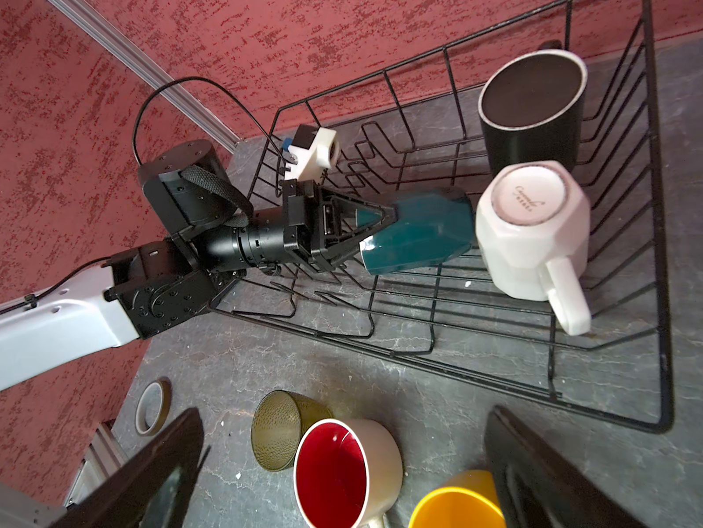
Can you tell if the surface at (169,460) is closer to the camera than the white mug at (533,229)?
yes
So how far away from us is the teal mug at (421,233) in this picture?
approx. 29.2 cm
When you look at this photo, can you tell me which of the two, the surface at (0,235) or the surface at (507,155), is positioned farther away from the camera that took it?
the surface at (0,235)
